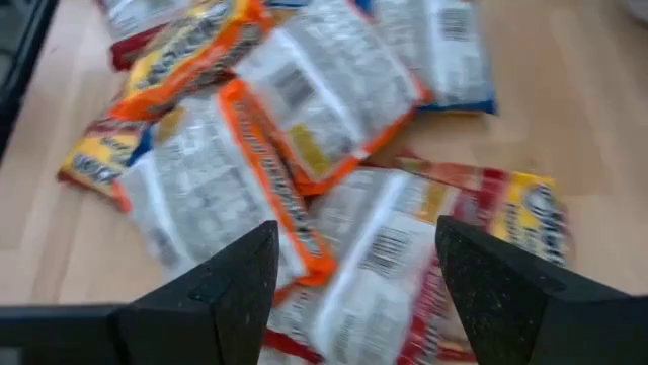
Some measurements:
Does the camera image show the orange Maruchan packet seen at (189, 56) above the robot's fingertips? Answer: yes
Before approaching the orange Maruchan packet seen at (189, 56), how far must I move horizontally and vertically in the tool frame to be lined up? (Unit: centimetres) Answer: 11.0 cm to the left and 5.8 cm up
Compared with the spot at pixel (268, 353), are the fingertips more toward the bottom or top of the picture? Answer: top
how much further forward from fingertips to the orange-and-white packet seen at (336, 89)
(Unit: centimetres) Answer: around 13.9 cm
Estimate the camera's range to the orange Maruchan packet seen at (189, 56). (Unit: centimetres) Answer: around 24.4 cm
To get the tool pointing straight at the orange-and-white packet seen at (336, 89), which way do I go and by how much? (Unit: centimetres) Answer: 0.2 cm to the left and 3.6 cm up
